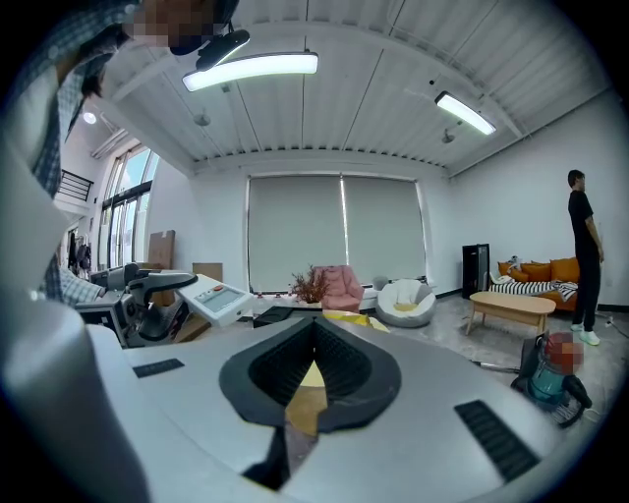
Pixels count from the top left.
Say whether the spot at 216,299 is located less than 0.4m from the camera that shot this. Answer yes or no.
yes
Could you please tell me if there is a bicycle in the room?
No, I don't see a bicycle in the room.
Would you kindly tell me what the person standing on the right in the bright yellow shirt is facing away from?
Their shirt is actually black, not yellow.
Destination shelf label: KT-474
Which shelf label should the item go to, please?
The item should go to the shelf labelled KT-474.
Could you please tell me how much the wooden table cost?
Sorry, I can't tell its price from the photo.
